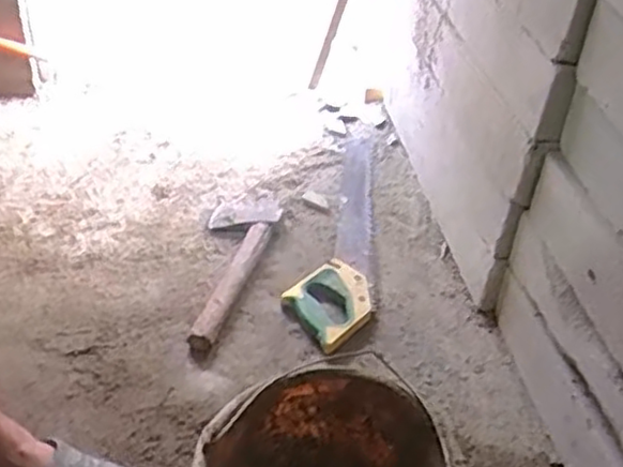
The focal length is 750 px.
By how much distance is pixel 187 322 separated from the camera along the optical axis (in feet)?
3.40

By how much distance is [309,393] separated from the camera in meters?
0.78

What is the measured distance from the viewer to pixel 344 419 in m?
0.80

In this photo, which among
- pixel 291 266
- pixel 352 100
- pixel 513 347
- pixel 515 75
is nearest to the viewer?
pixel 515 75

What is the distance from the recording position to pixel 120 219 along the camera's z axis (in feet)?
3.99

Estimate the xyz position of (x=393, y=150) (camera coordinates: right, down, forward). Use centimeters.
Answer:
(15.6, -15.8, 142.2)

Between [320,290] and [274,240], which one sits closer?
[320,290]

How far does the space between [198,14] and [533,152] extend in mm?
1297

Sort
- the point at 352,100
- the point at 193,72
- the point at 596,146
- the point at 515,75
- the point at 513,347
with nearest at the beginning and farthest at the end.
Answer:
1. the point at 596,146
2. the point at 515,75
3. the point at 513,347
4. the point at 352,100
5. the point at 193,72

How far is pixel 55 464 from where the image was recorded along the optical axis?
2.572ft

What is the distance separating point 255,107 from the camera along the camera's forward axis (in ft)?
5.46

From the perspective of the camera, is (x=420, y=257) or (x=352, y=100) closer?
(x=420, y=257)

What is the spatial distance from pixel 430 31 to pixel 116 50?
1.06m

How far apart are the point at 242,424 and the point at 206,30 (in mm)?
1394

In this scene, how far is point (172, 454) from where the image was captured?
34.60 inches

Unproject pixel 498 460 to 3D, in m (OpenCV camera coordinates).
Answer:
(0.226, 0.274, 0.911)

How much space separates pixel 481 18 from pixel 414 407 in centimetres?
56.4

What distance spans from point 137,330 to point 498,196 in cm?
51.7

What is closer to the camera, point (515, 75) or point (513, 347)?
point (515, 75)

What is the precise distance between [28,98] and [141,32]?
0.59 m

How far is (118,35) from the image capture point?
1998 millimetres

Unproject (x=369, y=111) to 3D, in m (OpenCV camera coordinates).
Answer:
(0.123, -0.256, 1.570)

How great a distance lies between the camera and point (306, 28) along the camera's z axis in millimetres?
1789
